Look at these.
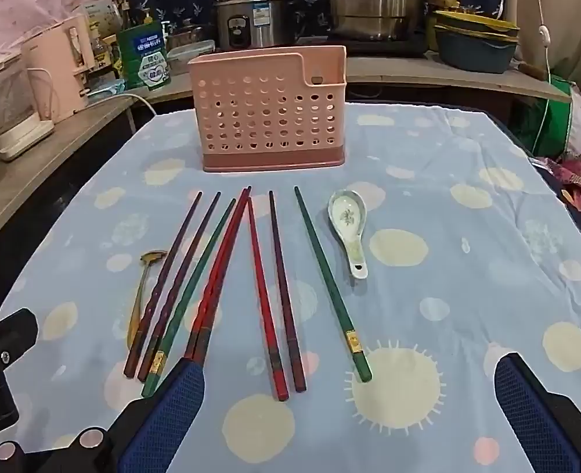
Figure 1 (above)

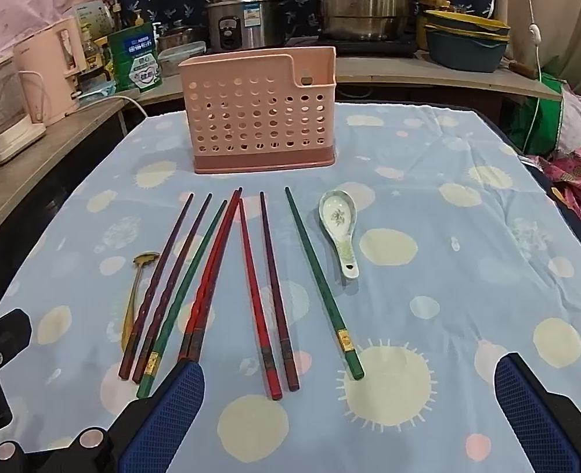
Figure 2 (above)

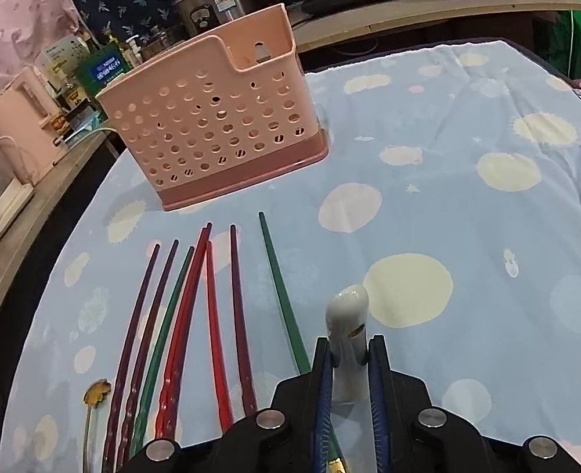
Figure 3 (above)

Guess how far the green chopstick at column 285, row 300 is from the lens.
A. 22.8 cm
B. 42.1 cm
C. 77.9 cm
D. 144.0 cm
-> A.
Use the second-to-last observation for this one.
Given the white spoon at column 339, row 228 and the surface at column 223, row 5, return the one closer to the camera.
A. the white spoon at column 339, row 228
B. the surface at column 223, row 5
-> A.
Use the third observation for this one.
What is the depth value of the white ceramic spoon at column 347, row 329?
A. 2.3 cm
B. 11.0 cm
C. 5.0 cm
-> B.
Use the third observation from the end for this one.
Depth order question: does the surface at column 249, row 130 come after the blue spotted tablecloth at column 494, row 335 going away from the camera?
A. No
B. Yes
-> B.
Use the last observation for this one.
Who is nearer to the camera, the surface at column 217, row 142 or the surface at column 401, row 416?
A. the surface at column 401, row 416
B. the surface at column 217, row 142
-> A.
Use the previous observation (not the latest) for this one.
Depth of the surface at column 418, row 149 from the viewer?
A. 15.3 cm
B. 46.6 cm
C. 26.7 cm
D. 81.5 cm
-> B.
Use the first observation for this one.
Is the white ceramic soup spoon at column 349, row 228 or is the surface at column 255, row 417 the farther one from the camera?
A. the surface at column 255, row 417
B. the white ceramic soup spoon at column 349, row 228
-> B.
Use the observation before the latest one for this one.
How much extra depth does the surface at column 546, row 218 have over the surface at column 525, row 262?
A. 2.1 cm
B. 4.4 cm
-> B.
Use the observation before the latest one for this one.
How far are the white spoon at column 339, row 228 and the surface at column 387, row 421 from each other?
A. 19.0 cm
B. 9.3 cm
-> A.
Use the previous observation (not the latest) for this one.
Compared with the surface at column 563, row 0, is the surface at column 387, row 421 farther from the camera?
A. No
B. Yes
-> A.
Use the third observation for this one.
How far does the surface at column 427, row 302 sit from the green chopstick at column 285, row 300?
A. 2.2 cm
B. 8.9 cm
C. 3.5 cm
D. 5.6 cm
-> B.
